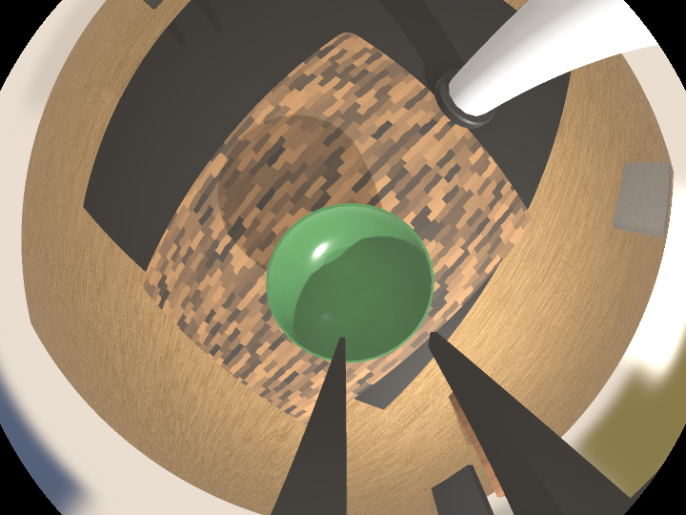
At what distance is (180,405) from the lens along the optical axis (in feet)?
4.755

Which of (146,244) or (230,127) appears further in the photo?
(146,244)

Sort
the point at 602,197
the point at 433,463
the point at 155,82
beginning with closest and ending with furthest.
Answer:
the point at 155,82 → the point at 602,197 → the point at 433,463

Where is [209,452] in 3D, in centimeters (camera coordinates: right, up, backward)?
(-140.3, -204.2, -160.3)

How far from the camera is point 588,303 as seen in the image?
4.147ft

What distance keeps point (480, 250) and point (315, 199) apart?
23.6 centimetres

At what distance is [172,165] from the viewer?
272mm

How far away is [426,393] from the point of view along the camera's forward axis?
1.372 m

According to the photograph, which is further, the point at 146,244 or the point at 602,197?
the point at 602,197

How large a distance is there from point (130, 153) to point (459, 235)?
546mm

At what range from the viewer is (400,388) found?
345mm

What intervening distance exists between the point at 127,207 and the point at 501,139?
0.611 m

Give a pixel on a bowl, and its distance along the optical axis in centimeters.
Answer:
[350, 281], 30.1 centimeters

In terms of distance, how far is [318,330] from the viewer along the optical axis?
0.922ft

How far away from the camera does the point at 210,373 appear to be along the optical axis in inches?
53.08

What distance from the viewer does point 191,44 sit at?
8.86 inches

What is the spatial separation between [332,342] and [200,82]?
42.2 cm

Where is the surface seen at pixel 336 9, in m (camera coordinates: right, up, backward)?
(-0.010, 0.382, -0.221)
